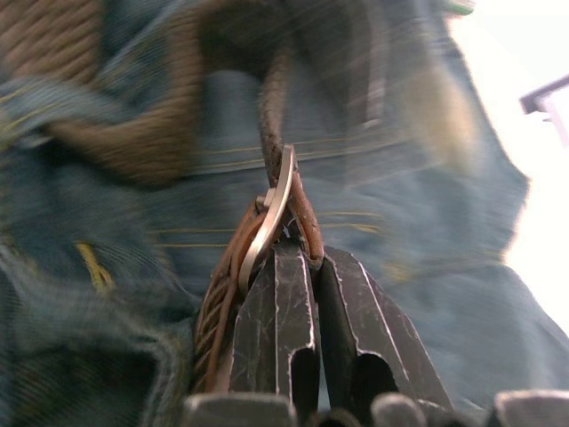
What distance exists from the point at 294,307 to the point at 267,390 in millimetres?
16

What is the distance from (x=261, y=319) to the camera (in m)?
0.06

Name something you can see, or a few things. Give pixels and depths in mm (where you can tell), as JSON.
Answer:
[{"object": "silvery buckle", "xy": [274, 208], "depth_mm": 88}, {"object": "braided belt", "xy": [115, 147]}]

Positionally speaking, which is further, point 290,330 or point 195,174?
point 195,174

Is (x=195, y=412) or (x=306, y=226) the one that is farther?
(x=306, y=226)

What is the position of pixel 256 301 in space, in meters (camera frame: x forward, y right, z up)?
(0.069, -0.005, -0.018)

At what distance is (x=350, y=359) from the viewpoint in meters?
0.06

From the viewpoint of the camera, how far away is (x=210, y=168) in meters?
0.15

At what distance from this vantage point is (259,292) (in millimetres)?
71

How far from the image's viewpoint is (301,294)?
0.225 ft

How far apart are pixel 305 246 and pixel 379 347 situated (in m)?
0.03

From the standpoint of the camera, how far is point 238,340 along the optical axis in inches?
2.45

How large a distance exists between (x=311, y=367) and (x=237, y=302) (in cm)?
3.2

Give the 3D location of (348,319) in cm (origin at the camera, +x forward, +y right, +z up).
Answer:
(6.5, 1.2, -2.0)

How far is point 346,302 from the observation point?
0.226ft

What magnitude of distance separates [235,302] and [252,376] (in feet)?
0.11

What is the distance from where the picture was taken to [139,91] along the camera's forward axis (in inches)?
5.21

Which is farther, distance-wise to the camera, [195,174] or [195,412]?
[195,174]
